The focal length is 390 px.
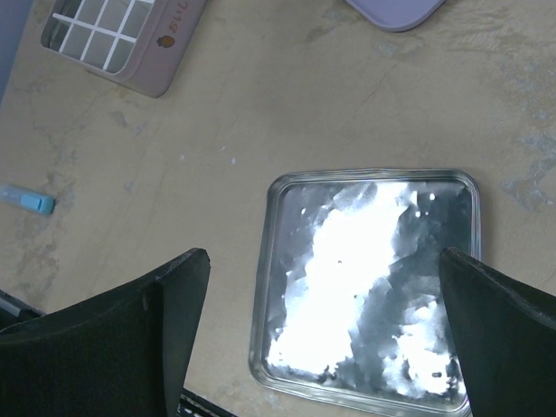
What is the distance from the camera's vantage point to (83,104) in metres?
0.564

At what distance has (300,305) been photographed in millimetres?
341

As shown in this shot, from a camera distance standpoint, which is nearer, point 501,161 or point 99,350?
point 99,350

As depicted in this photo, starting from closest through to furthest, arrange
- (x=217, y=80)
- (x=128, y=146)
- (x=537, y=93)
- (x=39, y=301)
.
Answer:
(x=537, y=93), (x=217, y=80), (x=128, y=146), (x=39, y=301)

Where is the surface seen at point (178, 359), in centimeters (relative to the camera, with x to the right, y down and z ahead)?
(-3.0, 4.6, 12.2)

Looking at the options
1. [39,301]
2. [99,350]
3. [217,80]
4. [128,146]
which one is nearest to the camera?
[99,350]

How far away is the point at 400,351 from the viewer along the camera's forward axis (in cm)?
29.1

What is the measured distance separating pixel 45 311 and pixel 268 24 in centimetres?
44.3

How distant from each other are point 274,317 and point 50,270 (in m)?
0.342

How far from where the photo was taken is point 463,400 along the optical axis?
26.4 centimetres

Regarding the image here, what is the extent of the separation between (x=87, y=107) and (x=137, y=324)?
1.760ft

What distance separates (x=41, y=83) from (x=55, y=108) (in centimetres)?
6.4

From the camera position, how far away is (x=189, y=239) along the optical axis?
0.427m

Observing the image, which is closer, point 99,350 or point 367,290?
point 99,350

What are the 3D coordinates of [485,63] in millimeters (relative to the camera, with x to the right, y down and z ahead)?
(166, -117, 298)

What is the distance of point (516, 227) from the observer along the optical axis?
10.49 inches

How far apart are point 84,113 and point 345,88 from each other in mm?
376

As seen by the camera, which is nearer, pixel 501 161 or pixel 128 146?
pixel 501 161

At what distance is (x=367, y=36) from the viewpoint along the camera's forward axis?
358mm

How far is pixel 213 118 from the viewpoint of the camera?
0.438m

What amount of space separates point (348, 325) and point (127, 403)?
247mm

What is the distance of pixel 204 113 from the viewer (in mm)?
447

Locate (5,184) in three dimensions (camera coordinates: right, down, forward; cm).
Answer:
(-39.6, -3.5, 62.8)
